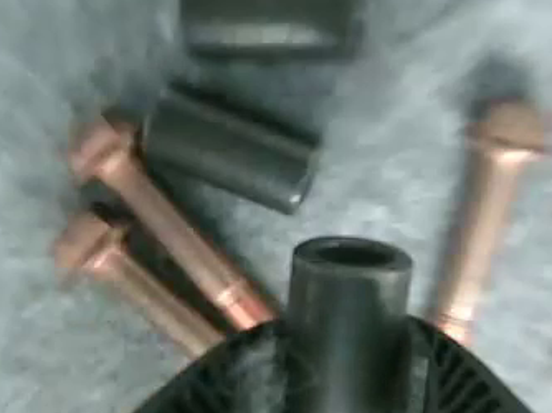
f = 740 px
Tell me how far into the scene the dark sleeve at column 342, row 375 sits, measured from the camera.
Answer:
108 millimeters from the camera.
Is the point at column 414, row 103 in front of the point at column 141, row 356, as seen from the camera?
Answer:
yes
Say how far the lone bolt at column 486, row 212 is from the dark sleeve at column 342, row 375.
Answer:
Somewhere around 60 millimeters.
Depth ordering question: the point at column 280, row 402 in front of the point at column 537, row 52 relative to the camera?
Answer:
yes
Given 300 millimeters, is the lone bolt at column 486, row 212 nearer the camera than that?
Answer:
yes
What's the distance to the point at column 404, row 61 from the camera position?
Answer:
The camera is 154 millimeters from the point at column 404, row 61.
